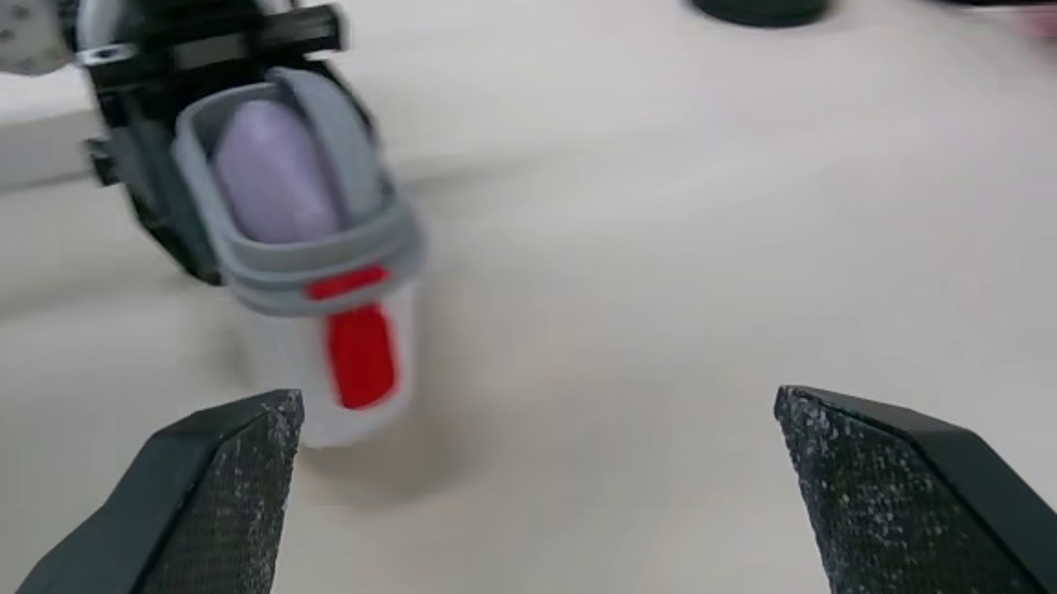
> Measuring x from the photo's centre, increasing to the right, is the purple soap's horizontal error negative or positive?
a: positive
b: negative
b
> If objects in the photo were listed from top to bottom, which of the red latch or the purple soap would come later?
a: the red latch
b: the purple soap
a
> Which side, right or left, should the arm veer to avoid clipping the purple soap?
a: left
b: right
b
> Which side of the red latch do I nudge, right or left, so it ends up farther from the middle of the image?
a: left
b: right
b
